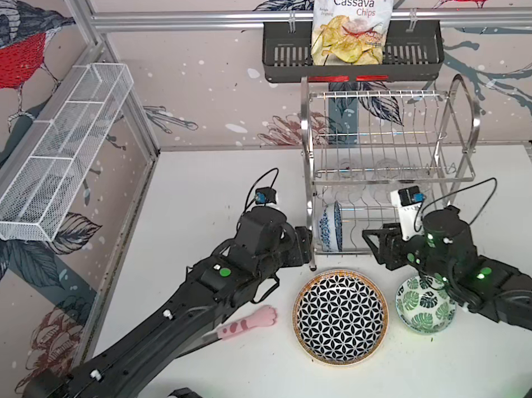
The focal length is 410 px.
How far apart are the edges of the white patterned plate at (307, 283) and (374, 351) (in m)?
0.20
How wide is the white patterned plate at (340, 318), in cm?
19.8
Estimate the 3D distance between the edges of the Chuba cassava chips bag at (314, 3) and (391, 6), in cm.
16.5
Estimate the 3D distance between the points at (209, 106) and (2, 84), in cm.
49.7
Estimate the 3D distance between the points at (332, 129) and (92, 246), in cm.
71.2
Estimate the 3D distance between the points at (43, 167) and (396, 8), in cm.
81.8
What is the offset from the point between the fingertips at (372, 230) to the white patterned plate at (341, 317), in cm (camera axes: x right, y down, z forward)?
-6.1, 19.5, 5.8
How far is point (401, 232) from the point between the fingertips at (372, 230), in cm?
10.9
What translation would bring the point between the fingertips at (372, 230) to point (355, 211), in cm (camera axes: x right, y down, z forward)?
-1.9, -2.2, 20.1
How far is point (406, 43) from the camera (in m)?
0.96
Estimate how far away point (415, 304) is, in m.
0.88
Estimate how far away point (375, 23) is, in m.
0.88
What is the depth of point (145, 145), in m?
1.23
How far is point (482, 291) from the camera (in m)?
0.59
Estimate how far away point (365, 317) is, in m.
0.87
